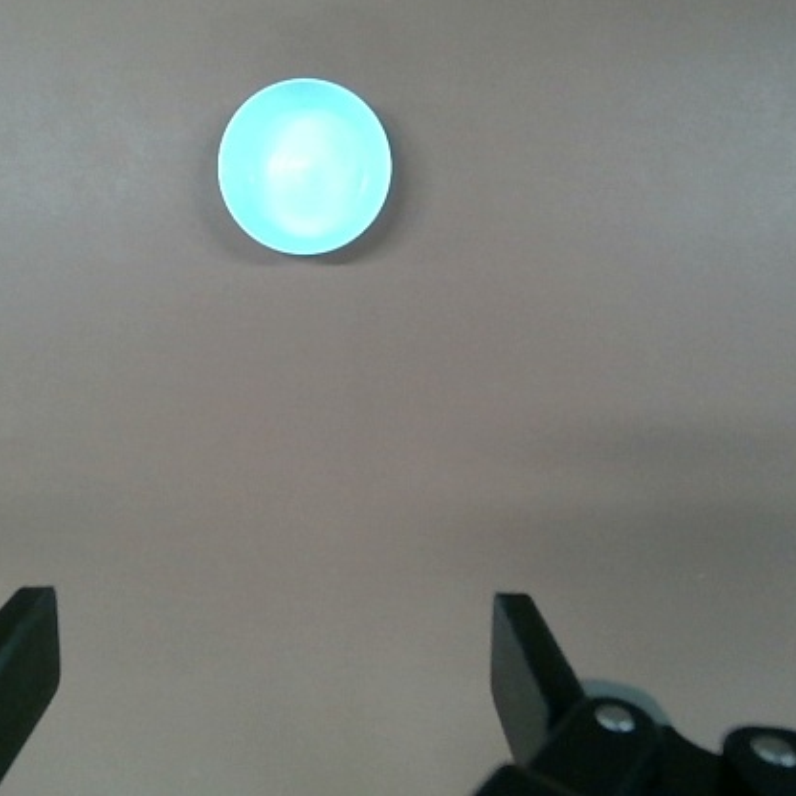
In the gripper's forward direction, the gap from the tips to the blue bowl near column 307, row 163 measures 0.401m.
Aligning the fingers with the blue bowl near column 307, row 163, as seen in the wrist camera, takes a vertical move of 0.144m up.
